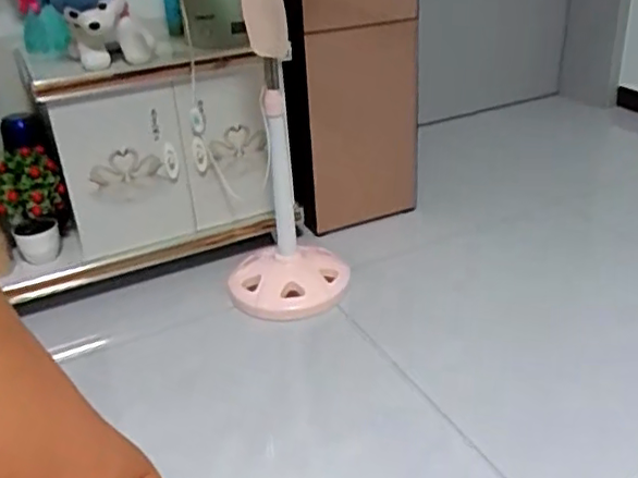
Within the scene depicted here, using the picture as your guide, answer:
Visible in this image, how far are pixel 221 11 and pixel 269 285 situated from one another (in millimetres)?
584

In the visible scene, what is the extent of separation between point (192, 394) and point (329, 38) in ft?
3.470

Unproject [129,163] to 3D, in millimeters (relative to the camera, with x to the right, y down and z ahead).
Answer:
(-399, -159, 1441)

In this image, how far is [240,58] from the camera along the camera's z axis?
1403 millimetres

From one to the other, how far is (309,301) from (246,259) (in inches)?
8.20

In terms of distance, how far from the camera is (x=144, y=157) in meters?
1.442

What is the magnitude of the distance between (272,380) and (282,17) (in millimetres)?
758

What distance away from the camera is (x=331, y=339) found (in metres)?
1.438

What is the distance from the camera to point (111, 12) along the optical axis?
4.218 feet

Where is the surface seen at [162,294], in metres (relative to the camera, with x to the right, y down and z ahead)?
(-0.363, 0.129, 1.602)

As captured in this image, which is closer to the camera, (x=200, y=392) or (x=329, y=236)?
(x=200, y=392)

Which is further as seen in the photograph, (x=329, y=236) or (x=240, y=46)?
(x=329, y=236)

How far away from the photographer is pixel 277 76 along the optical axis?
4.406ft

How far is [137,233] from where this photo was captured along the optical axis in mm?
1474

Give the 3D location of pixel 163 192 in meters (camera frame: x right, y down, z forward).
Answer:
(-0.332, -0.101, 1.465)

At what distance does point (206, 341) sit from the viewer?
4.988ft

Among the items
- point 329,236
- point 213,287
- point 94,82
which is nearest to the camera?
point 94,82

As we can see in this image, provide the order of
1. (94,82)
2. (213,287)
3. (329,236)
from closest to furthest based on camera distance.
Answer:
1. (94,82)
2. (213,287)
3. (329,236)

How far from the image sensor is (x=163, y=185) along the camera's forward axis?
1460 millimetres

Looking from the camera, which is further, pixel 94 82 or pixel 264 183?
pixel 264 183

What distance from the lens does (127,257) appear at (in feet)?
4.954

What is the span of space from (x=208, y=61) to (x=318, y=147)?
1.014 metres

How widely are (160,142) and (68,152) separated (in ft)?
0.603
